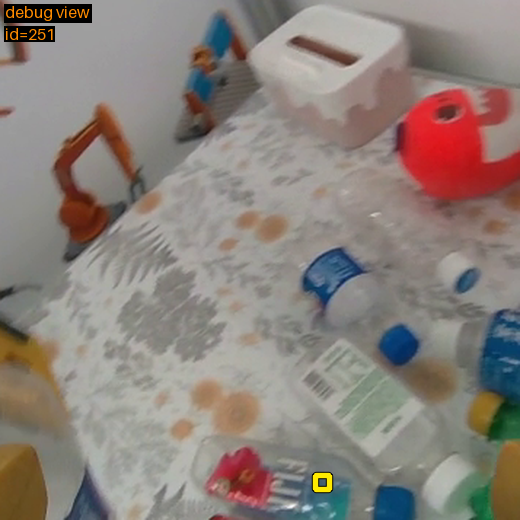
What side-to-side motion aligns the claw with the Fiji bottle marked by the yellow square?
3.9 centimeters right
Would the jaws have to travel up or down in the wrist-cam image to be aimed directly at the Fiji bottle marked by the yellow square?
down
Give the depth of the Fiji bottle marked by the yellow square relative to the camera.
around 39.1 centimeters
